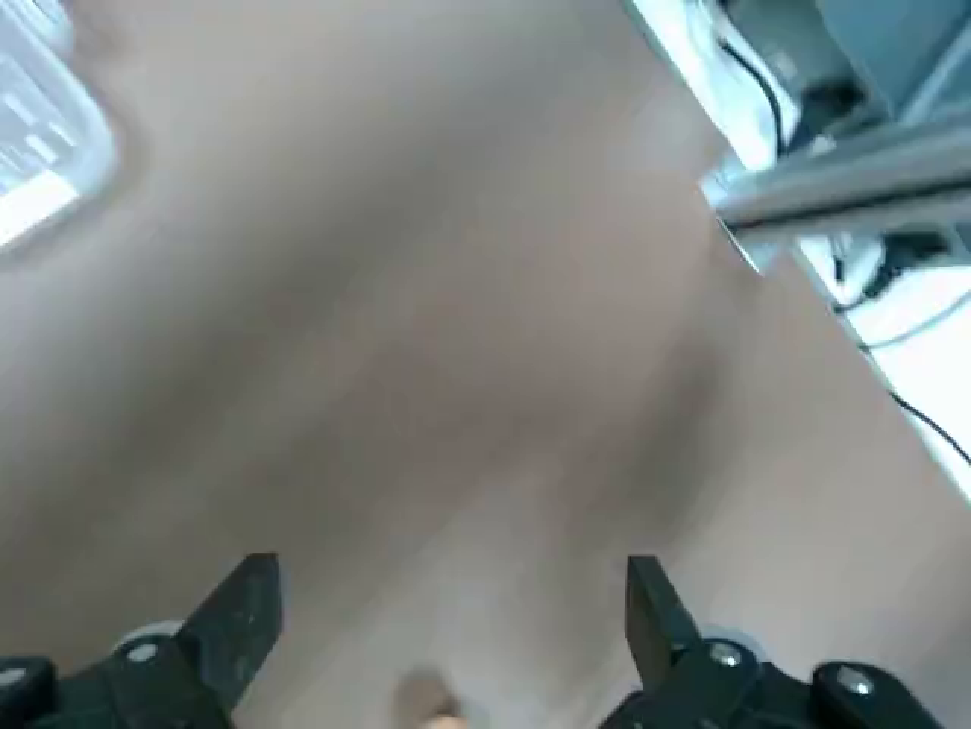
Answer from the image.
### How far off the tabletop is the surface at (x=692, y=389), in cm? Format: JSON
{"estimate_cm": 0.0}

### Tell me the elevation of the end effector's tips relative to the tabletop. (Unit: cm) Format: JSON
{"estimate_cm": 20.0}

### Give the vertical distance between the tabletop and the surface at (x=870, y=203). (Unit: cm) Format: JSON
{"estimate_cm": 12.5}

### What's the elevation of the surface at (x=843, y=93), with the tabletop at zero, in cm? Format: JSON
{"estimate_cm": 3.0}

